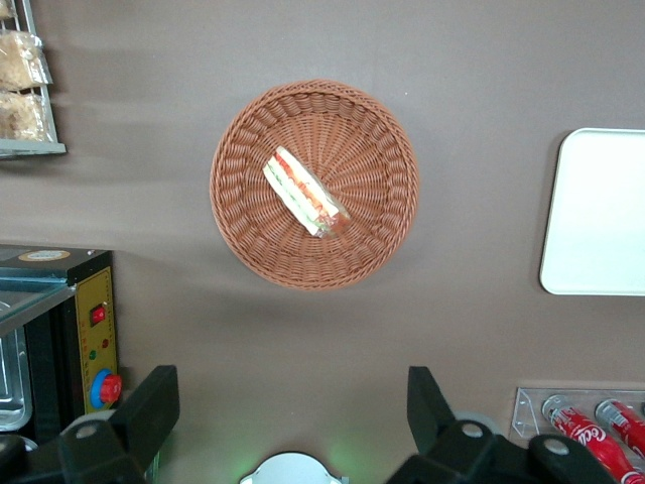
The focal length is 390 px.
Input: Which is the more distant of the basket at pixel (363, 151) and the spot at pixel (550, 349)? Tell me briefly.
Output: That's the spot at pixel (550, 349).
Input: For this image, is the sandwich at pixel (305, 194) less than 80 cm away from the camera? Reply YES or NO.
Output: YES
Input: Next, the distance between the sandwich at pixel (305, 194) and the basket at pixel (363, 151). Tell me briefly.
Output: roughly 13.0 cm
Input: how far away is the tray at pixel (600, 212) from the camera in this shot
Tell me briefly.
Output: I'd say 62.1 cm.
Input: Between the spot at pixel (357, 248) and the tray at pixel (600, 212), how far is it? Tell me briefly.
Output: My estimate is 39.5 cm.
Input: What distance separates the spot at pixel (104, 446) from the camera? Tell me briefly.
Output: The camera is 9.8 cm from the spot at pixel (104, 446).
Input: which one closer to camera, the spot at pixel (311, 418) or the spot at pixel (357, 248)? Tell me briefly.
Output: The spot at pixel (357, 248) is closer.
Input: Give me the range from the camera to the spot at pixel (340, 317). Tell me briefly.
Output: Approximately 65.2 cm.
